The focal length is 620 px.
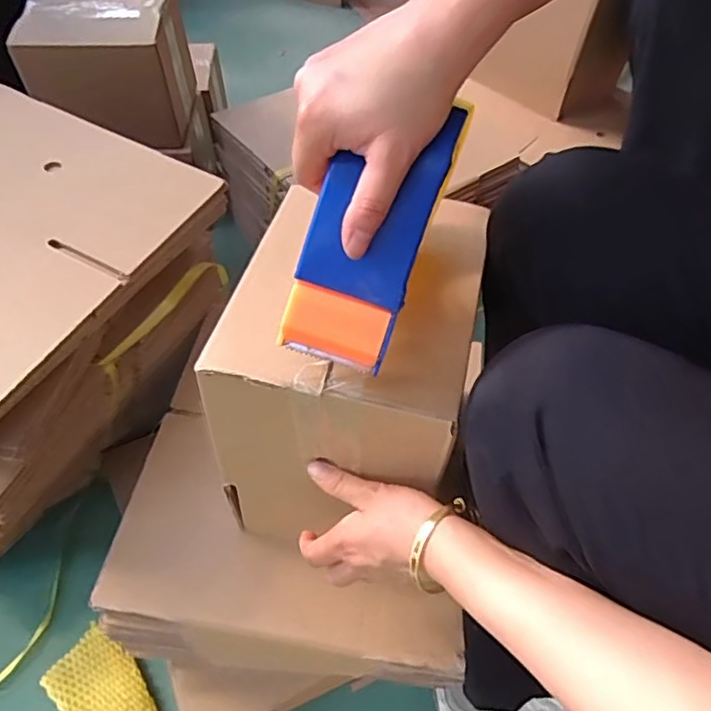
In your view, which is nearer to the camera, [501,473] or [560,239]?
[501,473]

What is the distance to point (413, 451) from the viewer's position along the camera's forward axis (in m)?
0.407

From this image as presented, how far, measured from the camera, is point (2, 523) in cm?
51.4

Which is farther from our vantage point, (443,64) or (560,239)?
(560,239)

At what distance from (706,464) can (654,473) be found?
2.2cm

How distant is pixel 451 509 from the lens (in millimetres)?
376

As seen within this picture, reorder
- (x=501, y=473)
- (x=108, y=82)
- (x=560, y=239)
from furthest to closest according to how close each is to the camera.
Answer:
(x=108, y=82)
(x=560, y=239)
(x=501, y=473)

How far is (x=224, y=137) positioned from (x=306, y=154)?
2.218 feet

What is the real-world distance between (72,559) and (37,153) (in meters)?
0.448

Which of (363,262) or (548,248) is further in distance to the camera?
(548,248)

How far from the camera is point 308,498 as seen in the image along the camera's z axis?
1.833ft

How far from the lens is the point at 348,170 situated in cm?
31.4

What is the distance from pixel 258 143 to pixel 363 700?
2.353ft

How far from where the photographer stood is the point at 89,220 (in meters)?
0.558

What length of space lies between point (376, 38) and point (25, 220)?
15.23 inches

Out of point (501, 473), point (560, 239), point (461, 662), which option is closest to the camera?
point (501, 473)

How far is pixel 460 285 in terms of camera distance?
0.425 metres

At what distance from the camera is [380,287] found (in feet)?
1.066

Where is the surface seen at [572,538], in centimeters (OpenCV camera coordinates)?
(10.8, 9.1, 30.8)

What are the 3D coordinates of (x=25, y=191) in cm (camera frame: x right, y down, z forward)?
(-30.5, -15.2, 57.2)

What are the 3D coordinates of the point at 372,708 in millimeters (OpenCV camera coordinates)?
(18, 375, 656)

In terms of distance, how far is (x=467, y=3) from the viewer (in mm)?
287

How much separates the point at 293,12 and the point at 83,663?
148.8cm
